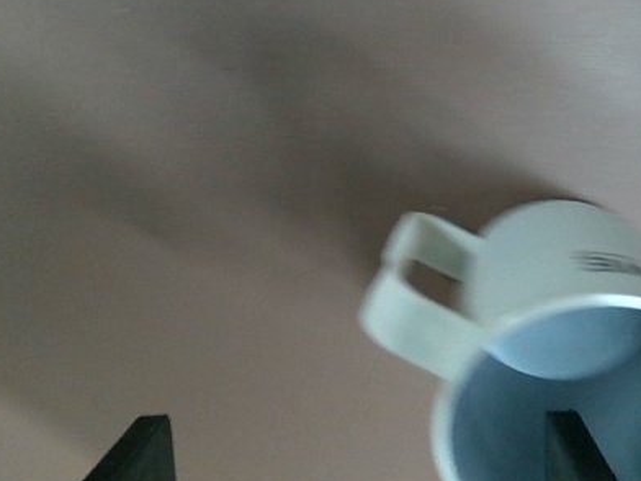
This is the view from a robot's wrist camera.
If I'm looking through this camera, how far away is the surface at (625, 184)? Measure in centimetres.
21.7
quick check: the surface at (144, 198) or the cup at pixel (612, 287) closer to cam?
cup at pixel (612, 287)
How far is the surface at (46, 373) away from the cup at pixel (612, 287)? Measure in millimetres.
260
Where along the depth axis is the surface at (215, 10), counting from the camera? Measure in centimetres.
23.4
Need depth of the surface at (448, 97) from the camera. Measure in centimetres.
22.3
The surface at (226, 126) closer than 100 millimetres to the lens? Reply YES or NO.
NO
